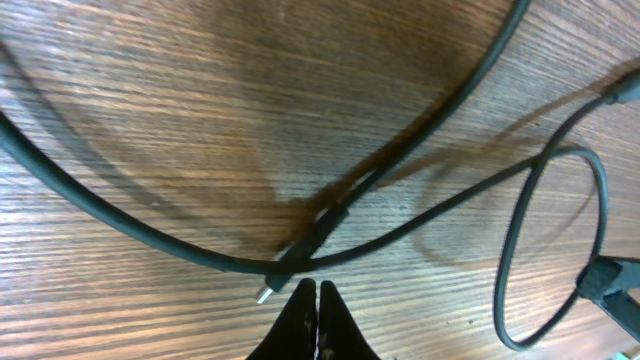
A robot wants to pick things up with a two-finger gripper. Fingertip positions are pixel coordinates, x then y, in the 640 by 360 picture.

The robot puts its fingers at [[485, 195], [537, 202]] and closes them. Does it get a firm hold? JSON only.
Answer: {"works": true}

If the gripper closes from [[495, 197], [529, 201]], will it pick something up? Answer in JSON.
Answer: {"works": true}

